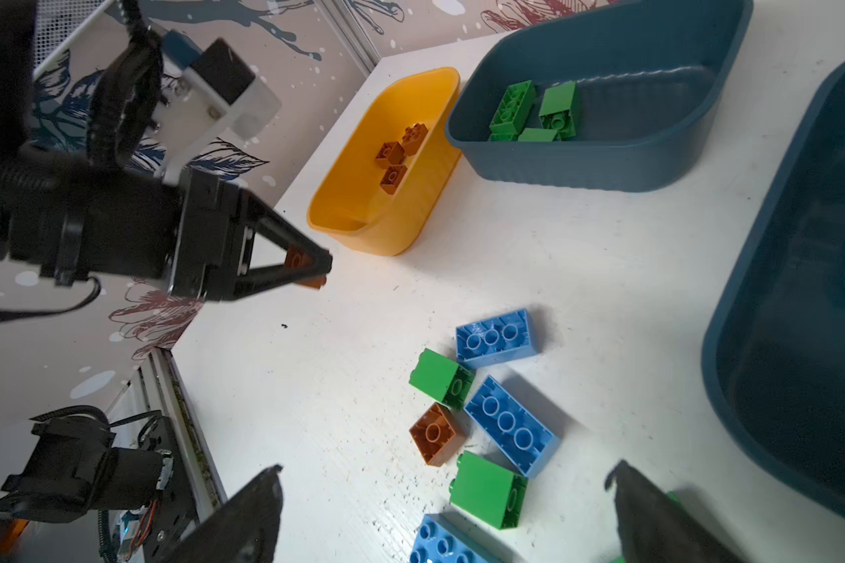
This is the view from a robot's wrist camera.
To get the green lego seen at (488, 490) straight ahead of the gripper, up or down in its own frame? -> Down
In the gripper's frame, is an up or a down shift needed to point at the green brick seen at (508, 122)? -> Up
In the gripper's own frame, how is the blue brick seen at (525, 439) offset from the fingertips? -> Right: 2.2 inches / down: 4.1 inches / forward: 4.0 inches
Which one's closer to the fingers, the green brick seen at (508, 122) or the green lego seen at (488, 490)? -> The green lego
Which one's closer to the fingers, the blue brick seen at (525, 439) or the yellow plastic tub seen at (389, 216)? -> The blue brick
